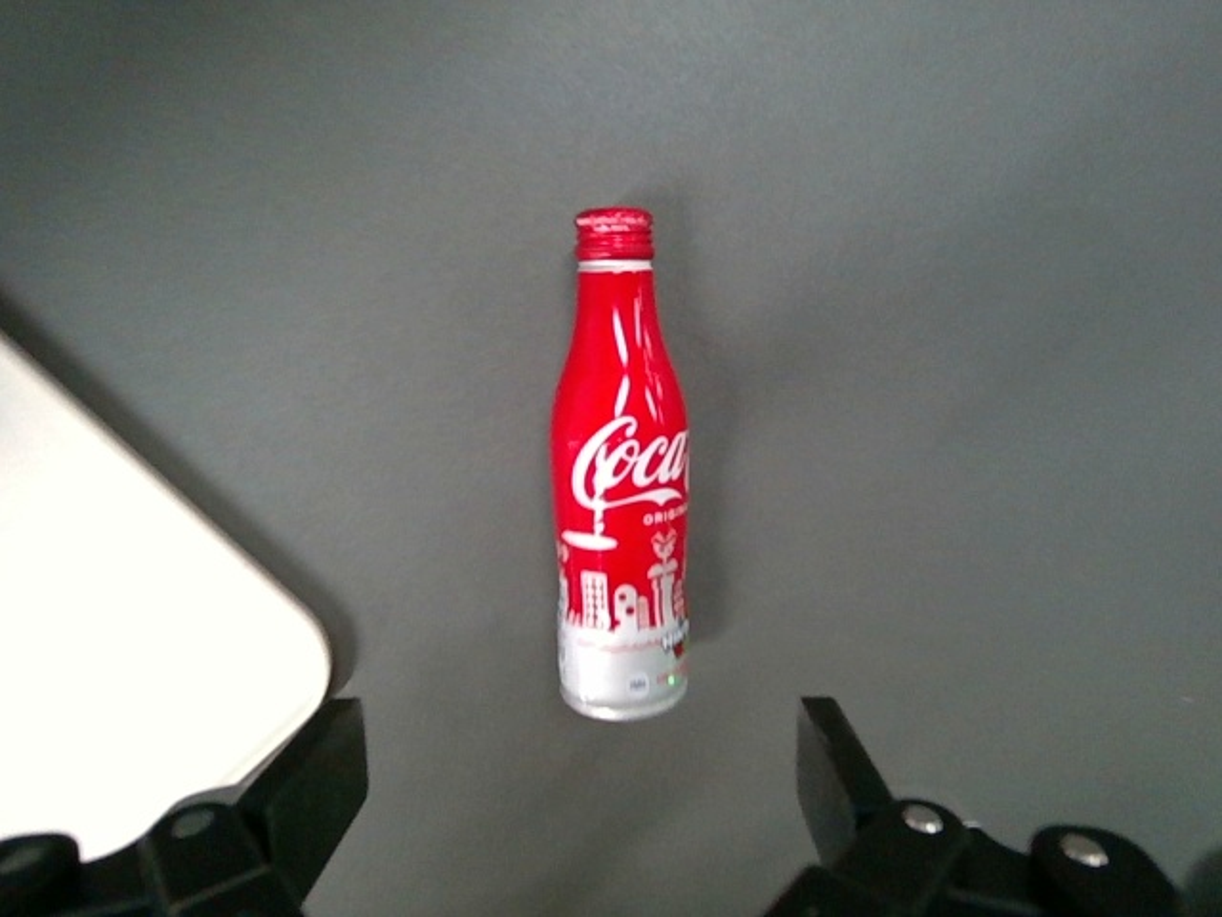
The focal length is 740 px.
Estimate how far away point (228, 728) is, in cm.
31.5
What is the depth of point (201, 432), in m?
0.292
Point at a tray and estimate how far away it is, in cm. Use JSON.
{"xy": [115, 593], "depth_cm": 30.1}
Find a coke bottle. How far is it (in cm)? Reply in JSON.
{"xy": [621, 501], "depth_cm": 25.4}
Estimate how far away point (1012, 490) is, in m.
0.313
